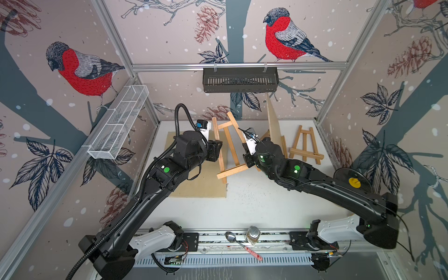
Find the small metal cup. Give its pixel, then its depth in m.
(253, 234), 0.670 m
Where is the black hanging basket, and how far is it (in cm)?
(218, 80), 107.8 cm
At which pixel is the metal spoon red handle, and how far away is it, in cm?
(230, 237), 75.2 cm
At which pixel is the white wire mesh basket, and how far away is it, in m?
(106, 146), 0.706 m
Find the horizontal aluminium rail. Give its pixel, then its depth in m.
(265, 67), 0.916 m
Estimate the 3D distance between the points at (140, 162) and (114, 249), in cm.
76.4
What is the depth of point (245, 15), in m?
0.79
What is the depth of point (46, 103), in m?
0.54
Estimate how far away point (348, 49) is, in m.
0.89
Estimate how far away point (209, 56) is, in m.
0.93
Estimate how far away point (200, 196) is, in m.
0.87
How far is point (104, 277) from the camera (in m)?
0.36
